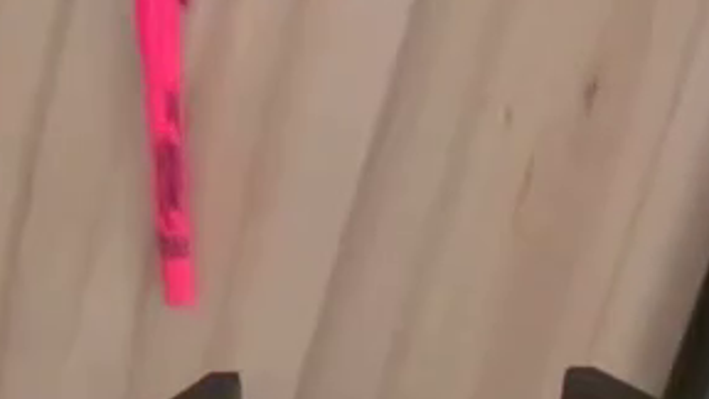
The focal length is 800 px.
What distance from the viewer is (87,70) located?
0.22 m

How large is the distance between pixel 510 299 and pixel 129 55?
144 millimetres

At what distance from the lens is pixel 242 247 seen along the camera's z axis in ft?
0.80

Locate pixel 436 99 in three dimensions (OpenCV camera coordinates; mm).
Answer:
(25, -30, 252)

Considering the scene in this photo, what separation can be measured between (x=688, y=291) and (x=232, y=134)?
0.17m

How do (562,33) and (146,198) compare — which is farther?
(562,33)

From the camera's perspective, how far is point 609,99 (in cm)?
26.8

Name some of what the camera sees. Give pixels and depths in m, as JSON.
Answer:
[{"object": "pink marker", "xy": [166, 65], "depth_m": 0.222}]

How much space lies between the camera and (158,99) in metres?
0.22

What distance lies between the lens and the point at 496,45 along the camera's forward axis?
0.26 meters

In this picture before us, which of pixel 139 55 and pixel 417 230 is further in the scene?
pixel 417 230

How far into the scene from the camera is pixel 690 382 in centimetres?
28.5

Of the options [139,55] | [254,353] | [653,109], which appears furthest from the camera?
[653,109]

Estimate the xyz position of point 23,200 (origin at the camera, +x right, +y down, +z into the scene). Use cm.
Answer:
(-9.4, 0.1, 22.4)

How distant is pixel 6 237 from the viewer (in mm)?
224

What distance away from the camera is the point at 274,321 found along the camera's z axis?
9.76 inches

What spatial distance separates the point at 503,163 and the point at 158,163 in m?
0.11
